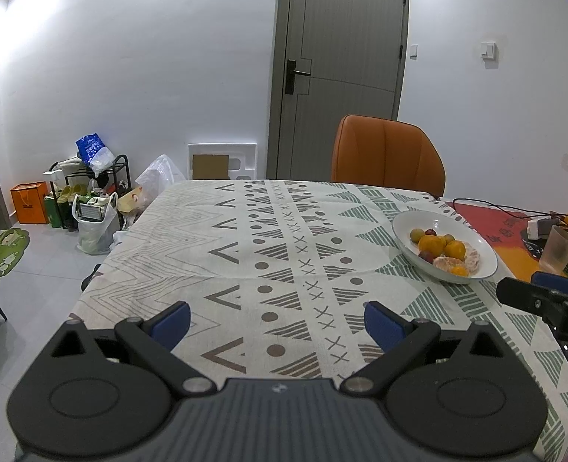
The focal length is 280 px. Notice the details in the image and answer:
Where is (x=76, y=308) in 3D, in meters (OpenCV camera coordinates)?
(-0.257, 0.094, 0.261)

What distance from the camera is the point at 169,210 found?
0.495 m

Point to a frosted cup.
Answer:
(560,250)

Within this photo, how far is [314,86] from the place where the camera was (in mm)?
1616

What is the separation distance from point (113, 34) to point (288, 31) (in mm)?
1187

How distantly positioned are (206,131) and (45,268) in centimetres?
144.5

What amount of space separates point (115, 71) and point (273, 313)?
194.6 centimetres

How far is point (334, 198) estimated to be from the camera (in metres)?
0.585

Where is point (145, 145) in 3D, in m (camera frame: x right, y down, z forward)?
(-0.952, -0.596, 1.679)

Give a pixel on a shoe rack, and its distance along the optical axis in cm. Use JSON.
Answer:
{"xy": [92, 191], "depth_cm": 153.1}

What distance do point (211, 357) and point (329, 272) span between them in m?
0.202

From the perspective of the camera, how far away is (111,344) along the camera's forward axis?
0.079 m

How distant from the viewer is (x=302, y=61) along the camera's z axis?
60.05 inches

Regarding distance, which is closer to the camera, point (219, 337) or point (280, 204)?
point (219, 337)

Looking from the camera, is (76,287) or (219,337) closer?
(219,337)

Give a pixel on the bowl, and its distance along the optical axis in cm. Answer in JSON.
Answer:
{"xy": [483, 250], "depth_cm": 40.7}

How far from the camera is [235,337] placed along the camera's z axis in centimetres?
26.8

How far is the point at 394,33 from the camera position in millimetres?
1435

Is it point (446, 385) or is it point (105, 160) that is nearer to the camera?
point (446, 385)

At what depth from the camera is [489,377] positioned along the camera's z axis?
50 mm
